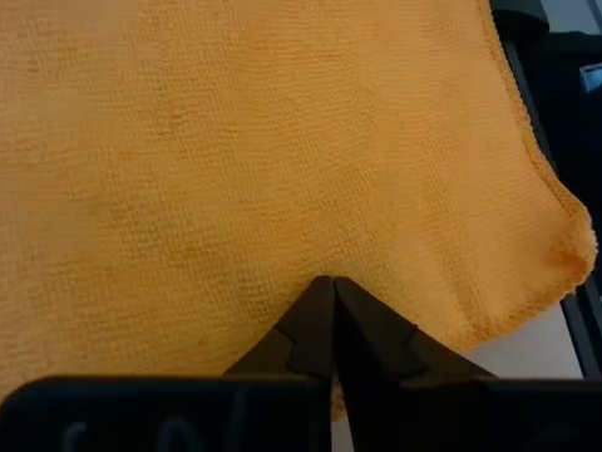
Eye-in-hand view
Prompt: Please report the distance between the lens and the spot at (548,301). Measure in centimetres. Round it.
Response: 13 centimetres

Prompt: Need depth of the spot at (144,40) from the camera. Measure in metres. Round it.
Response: 0.11 metres

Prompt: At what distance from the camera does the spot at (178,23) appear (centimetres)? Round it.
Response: 11 centimetres

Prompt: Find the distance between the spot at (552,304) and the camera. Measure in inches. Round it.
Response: 5 inches

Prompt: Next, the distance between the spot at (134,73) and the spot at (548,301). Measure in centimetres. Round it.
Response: 14 centimetres

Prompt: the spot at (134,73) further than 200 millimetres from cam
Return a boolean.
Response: false

